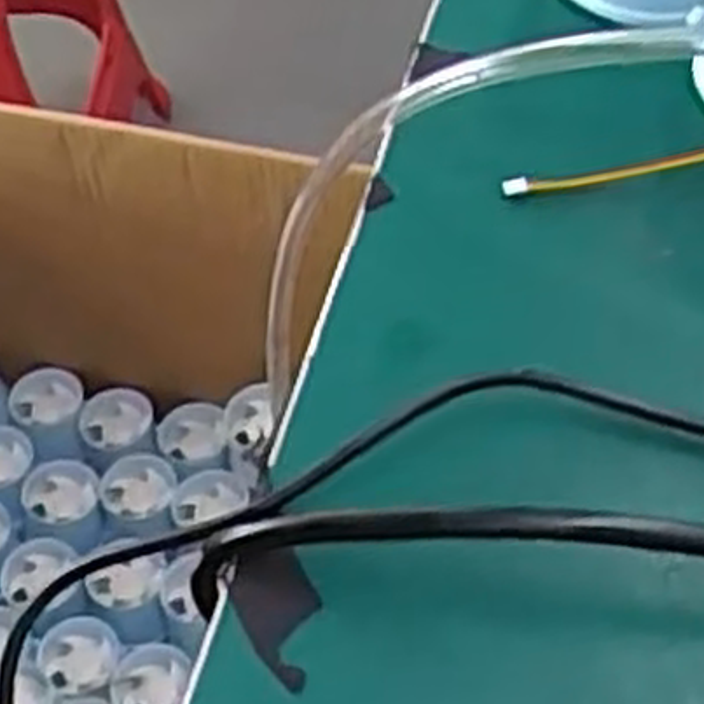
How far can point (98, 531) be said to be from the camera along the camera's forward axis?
36.75 inches

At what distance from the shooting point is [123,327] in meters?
0.926

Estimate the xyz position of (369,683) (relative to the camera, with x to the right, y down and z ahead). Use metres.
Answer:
(0.003, 0.057, 0.241)

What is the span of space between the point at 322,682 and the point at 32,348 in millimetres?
761

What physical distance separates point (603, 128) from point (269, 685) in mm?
152

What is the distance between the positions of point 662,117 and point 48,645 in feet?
2.168

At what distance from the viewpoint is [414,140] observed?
1.027 ft

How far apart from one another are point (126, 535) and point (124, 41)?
1.845ft

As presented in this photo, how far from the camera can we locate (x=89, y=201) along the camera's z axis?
824mm

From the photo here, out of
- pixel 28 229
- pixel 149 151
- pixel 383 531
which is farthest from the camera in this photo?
pixel 28 229

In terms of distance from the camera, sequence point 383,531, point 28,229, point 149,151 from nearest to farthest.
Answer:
point 383,531 < point 149,151 < point 28,229

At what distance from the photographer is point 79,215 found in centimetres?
83.8

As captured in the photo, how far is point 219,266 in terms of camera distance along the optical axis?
0.856m

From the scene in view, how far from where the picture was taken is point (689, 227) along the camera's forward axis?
0.991ft

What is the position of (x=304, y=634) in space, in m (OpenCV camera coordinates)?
(-0.008, 0.050, 0.248)

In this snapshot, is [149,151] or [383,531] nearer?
[383,531]

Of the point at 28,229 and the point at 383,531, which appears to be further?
the point at 28,229

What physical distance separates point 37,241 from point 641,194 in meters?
0.623

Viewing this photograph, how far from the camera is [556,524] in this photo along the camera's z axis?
24.0 cm

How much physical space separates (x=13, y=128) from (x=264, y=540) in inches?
22.80

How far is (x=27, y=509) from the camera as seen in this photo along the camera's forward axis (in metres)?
0.938

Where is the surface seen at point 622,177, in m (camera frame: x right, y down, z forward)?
(0.060, -0.039, 0.308)
